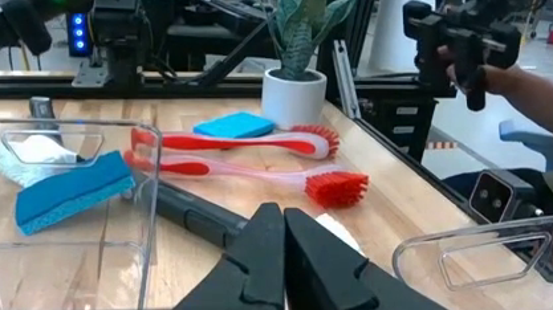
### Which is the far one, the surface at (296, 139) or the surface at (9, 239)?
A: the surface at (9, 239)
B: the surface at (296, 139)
B

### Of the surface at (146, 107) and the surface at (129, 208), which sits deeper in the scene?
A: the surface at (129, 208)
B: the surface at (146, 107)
B

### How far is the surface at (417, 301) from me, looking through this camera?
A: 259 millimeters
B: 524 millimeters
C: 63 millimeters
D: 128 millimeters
C

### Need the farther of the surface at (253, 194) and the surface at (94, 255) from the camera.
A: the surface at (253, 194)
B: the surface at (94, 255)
A

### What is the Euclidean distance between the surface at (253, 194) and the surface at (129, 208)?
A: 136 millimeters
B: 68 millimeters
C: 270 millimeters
A

